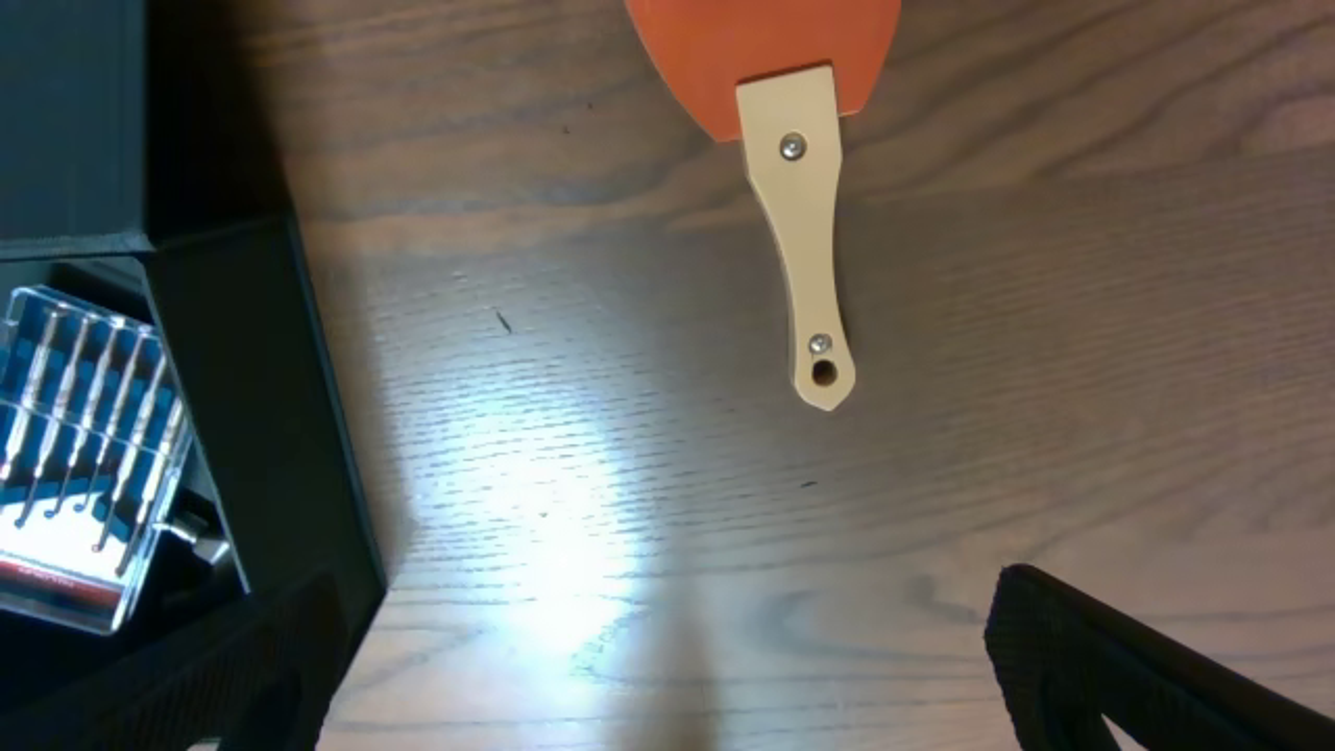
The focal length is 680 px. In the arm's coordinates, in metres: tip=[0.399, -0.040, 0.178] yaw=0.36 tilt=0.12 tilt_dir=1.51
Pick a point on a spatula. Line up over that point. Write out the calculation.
Spatula: at (799, 232)
Where the gripper would land: (642, 310)
Gap right in the image ≈ 0.057 m
Gap up in the image ≈ 0.033 m
Image right, in the arm's axes = (cos(yaw), sin(yaw)) = (cos(0.36), sin(0.36)) = (0.936, 0.352)
Image up, in the arm's axes = (-sin(yaw), cos(yaw)) = (-0.352, 0.936)
Move = gap right × image right + gap up × image up = 0.057 × (0.936, 0.352) + 0.033 × (-0.352, 0.936) = (0.042, 0.051) m
Goal = tip + move = (0.399, -0.040) + (0.042, 0.051) = (0.441, 0.011) m
Length of the move = √(0.042² + 0.051²) = 0.066 m
Lined up before moving (within 0.02 m)? 0.066 ≥ 0.02, so no
